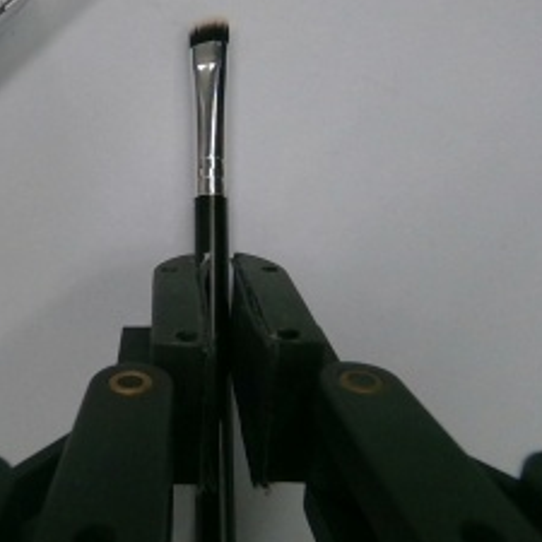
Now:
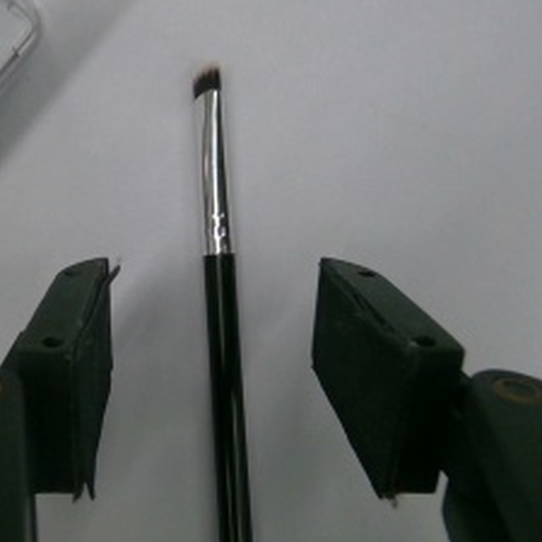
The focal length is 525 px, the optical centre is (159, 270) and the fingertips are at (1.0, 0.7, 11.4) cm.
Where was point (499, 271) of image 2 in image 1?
[499, 246]
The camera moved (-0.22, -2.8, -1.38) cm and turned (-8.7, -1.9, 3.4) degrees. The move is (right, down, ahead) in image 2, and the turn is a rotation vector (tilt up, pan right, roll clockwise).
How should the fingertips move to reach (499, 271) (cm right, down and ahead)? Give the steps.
Same point in image 1: (499, 246)
Lens distortion: small
With the camera's turn undone = (499, 246) rotated by (8.7, 1.9, -3.4) degrees = (528, 142)
Disparity in y = 142 − 271 = -129 px
Pixels from centre = 142 − 270 = -128 px
Depth = (focal length × move down − pixels from centre × move ahead) / disparity = (525 × (-2.8) − (-128) × (-1.38)) / (-129) = (-1470 − 176.64) / (-129) = -1646.64 / (-129) = 12.8 cm
Right of the camera = (x − centre x) × depth / focal length = (499 − 159) × 12.8 / 525 = 8.3 cm
Down from the camera = (y − centre y) × depth / focal length = (271 − 270) × 12.8 / 525 = 0.0 cm
From the fingertips = (right, down, depth) − fingertips = (8.3, 0.0, 12.8) − (1.0, 0.7, 11.4) = (7.3, -0.7, 1.4) cm
Between the fingers? no
